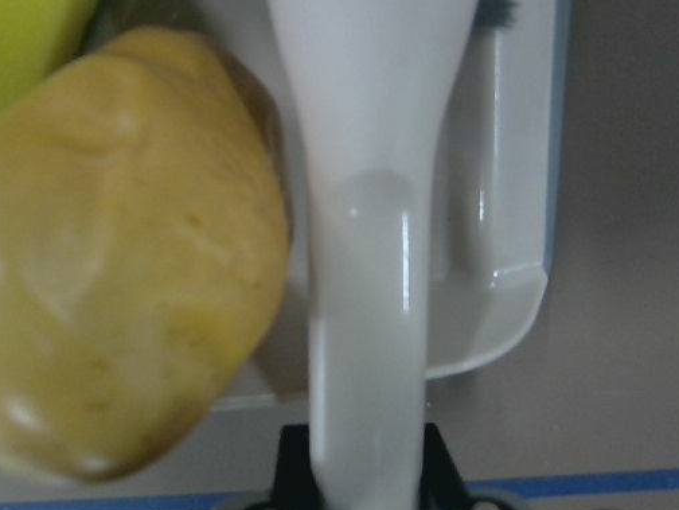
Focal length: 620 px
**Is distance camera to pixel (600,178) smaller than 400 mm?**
yes

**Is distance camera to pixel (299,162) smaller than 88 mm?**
no

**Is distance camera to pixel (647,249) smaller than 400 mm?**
yes

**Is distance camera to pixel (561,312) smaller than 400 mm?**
yes

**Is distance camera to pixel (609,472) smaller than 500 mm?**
yes

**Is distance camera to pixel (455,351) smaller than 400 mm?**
yes

